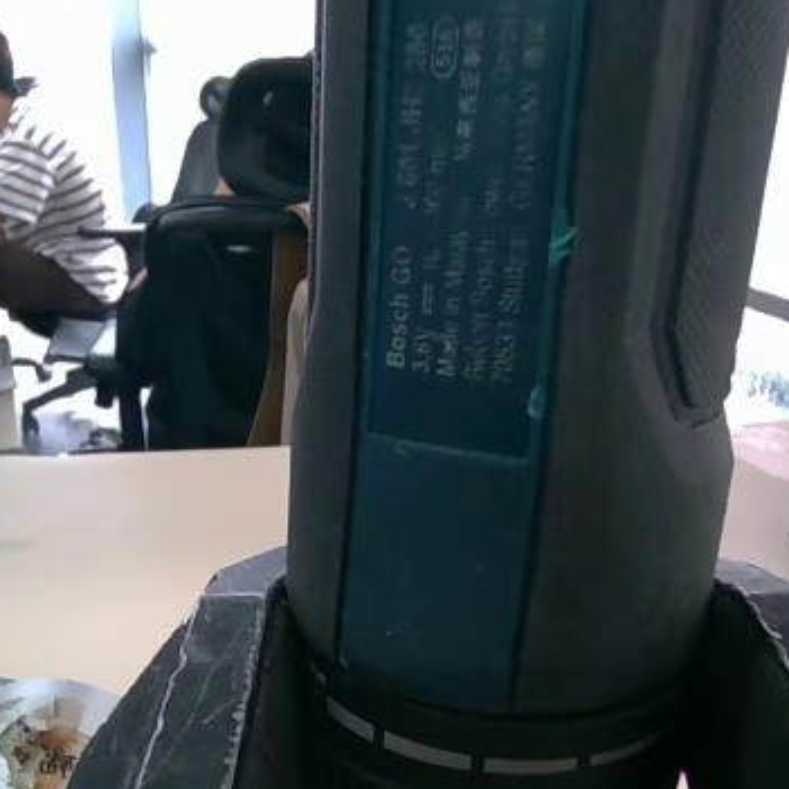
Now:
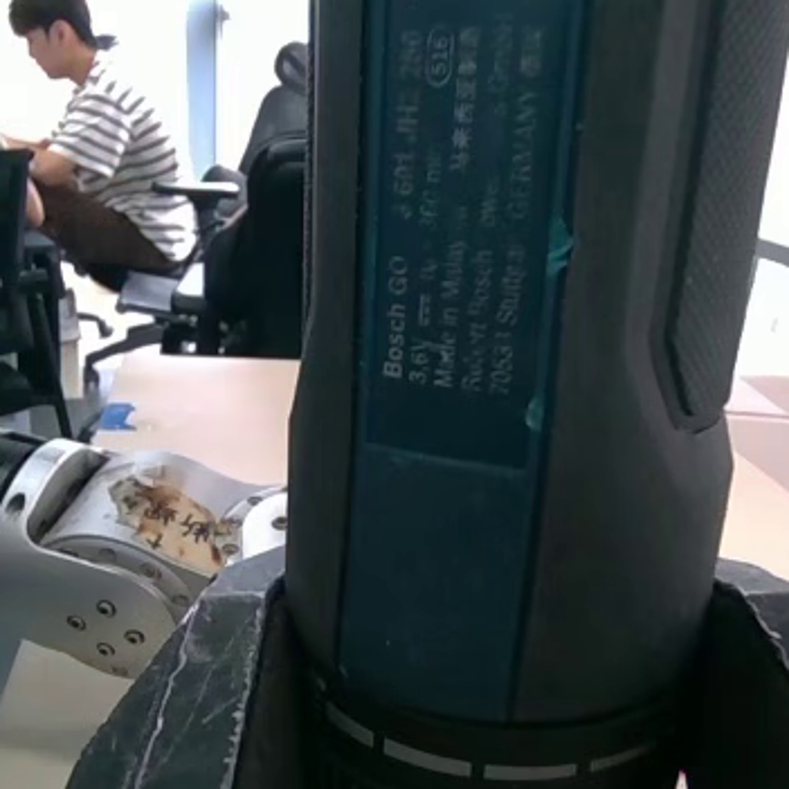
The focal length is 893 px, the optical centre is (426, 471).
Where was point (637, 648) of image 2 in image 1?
on the gripper
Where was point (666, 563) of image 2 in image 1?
on the gripper
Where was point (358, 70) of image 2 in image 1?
on the gripper
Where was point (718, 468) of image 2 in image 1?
on the gripper
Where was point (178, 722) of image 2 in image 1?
on the gripper
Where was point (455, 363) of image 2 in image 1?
moved
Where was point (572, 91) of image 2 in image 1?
on the gripper
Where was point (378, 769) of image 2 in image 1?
on the gripper
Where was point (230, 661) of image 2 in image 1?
on the gripper
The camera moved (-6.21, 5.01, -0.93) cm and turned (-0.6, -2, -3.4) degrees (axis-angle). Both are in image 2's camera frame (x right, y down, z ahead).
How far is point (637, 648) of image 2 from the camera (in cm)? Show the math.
Same point in image 1: it moves with the camera, so can't triangulate
Estimated depth ≈ 7.0 cm
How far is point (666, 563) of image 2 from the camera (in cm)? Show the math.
Same point in image 1: it moves with the camera, so can't triangulate
Estimated depth ≈ 6.9 cm
